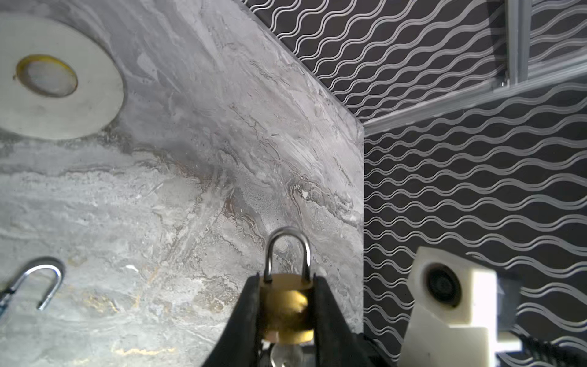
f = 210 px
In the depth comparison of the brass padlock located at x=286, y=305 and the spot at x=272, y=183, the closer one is the brass padlock located at x=286, y=305.
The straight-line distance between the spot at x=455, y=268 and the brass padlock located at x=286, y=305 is 10.1 cm.
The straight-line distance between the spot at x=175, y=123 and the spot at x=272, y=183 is 19.5 cm.
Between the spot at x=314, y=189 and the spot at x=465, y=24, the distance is 46.6 cm.
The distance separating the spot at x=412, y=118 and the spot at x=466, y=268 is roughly 70.2 cm.
